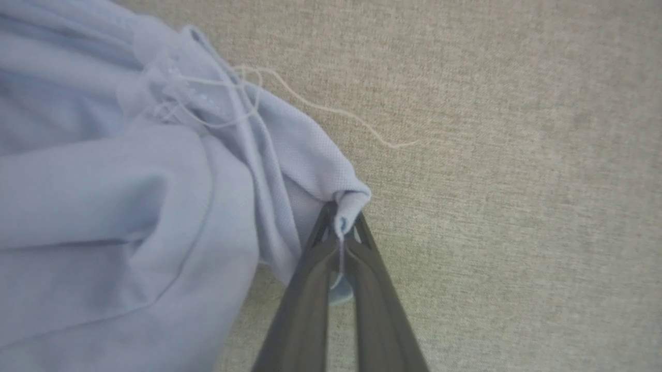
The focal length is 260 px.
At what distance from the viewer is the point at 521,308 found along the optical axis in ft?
0.375

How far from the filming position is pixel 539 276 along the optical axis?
11.2 centimetres

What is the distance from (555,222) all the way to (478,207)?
35 mm

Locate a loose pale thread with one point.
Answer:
(340, 111)

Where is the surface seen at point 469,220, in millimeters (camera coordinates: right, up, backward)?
(60, -15, -111)

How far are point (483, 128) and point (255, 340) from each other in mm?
137

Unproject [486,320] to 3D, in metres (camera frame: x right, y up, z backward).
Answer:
(0.071, -0.062, -0.115)

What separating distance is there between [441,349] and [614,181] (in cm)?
10.7

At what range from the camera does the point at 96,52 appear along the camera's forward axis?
0.323 ft

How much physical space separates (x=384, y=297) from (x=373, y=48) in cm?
9.6

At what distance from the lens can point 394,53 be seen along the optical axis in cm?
10.6

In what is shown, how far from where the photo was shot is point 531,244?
0.365 feet

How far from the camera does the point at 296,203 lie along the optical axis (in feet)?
0.348

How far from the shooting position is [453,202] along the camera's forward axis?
0.361ft

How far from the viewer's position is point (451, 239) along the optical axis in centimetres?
11.2

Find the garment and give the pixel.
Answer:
(130,196)
